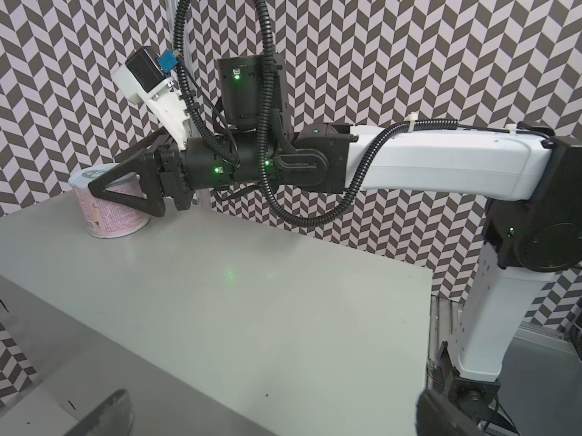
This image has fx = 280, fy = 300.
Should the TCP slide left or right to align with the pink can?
left
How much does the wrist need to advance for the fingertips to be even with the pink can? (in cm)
25 cm
